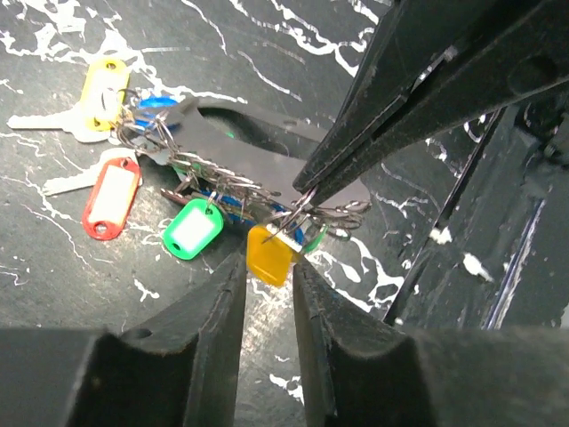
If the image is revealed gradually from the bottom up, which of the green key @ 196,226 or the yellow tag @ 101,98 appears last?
The yellow tag

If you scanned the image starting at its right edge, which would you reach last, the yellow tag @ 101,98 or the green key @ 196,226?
The yellow tag

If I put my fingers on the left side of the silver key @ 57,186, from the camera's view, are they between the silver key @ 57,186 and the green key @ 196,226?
No

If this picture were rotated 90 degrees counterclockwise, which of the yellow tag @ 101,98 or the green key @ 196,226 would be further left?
The yellow tag

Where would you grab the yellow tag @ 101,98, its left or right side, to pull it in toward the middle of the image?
Right

